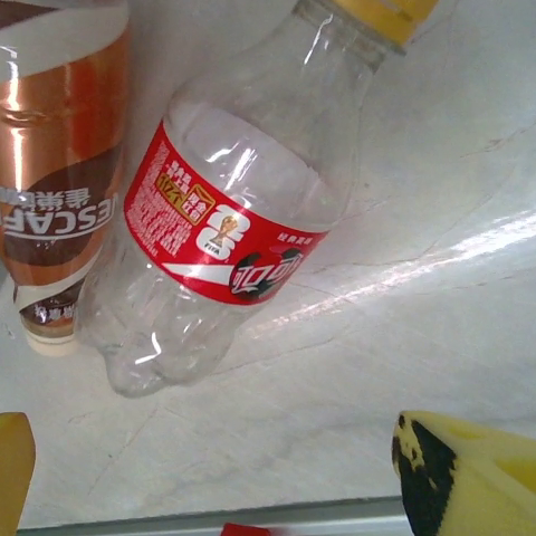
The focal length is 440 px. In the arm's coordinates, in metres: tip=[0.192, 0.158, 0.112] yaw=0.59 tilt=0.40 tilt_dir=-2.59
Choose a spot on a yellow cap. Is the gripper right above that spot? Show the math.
Yellow cap: at (394, 19)
Spot straight below the gripper: (306, 259)
Error right in the image ≈ 0.022 m
Error up in the image ≈ 0.079 m
Image right, in the arm's axes = (cos(yaw), sin(yaw)) = (cos(0.59), sin(0.59)) = (0.831, 0.556)
Image up, in the arm's axes = (-sin(yaw), cos(yaw)) = (-0.556, 0.831)
Move = error right × image right + error up × image up = 0.022 × (0.831, 0.556) + 0.079 × (-0.556, 0.831) = (-0.026, 0.078) m
New position = tip + move = (0.192, 0.158) + (-0.026, 0.078) = (0.166, 0.236) m
Distance to move = √((-0.026)² + 0.078²) = 0.082 m
Lined up (within 0.02 m)? 0.082 ≥ 0.02, so no
